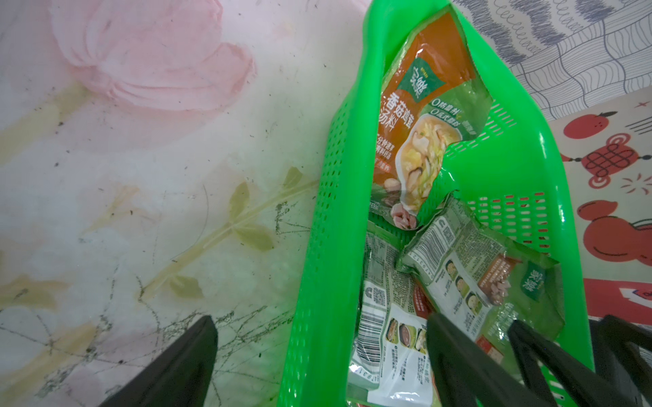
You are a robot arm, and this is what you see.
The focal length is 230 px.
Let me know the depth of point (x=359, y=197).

around 94mm

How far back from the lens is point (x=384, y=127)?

around 184mm

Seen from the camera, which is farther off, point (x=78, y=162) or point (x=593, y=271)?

point (x=593, y=271)

